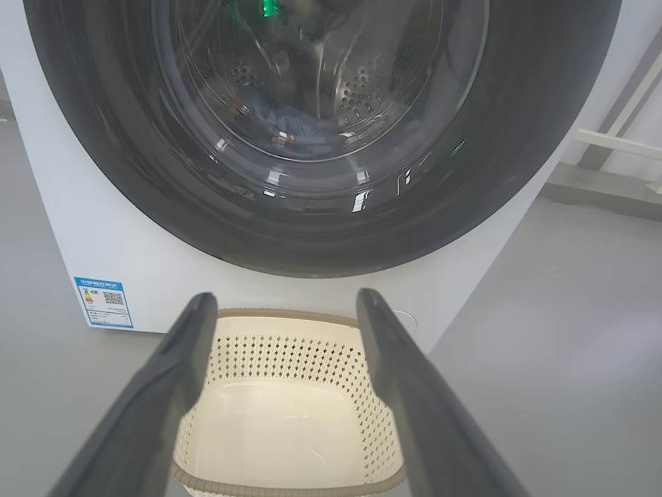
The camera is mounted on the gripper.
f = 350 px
- The basket @ (282, 318) or point (34, 260): which one is nearer the camera?
[a] the basket @ (282, 318)
[b] point (34, 260)
- [a]
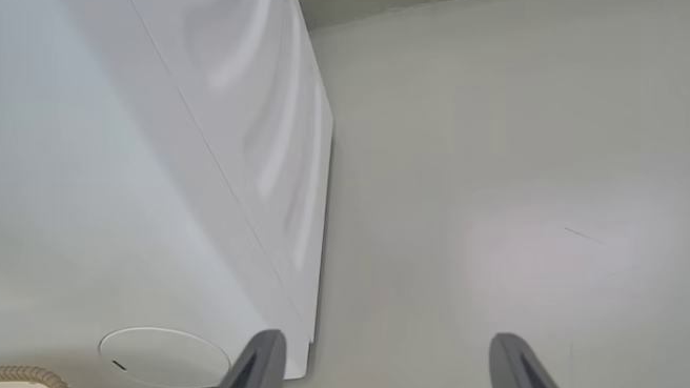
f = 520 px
- Point (641, 321) or point (415, 120): which one is nearer the camera?
[a] point (415, 120)
[b] point (641, 321)
- [b]
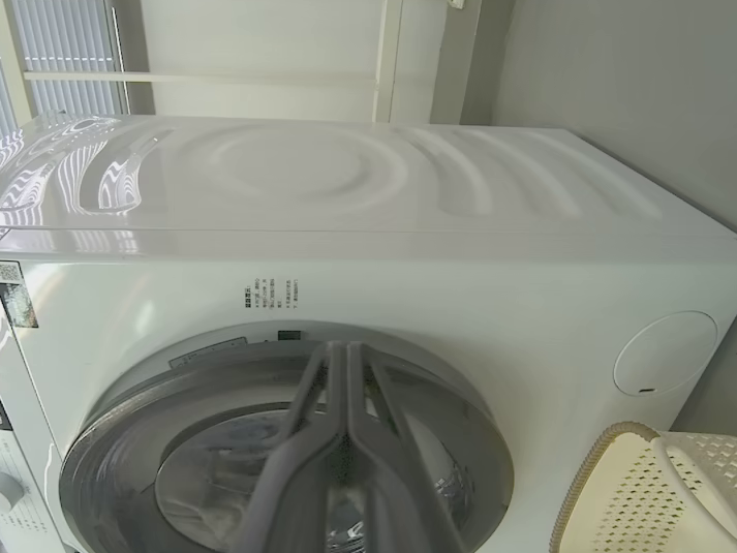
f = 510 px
- Point (463, 109) or point (577, 255): which one is nearer the camera?
[a] point (577, 255)
[b] point (463, 109)
- [a]
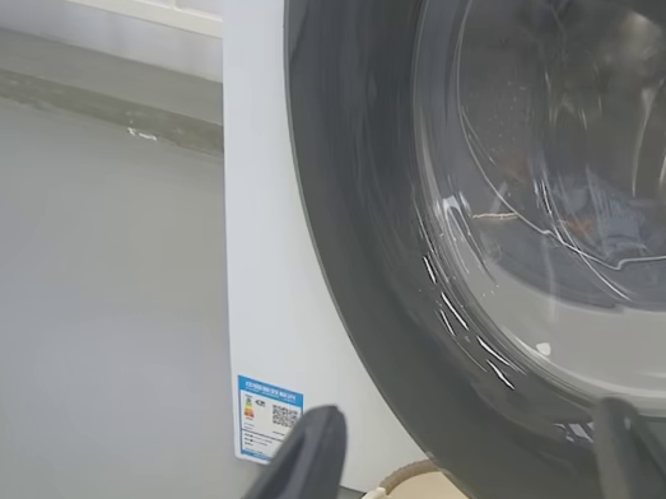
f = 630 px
- Point (51, 455) or point (173, 122): which one is nearer the camera?
[a] point (51, 455)
[b] point (173, 122)
- [a]
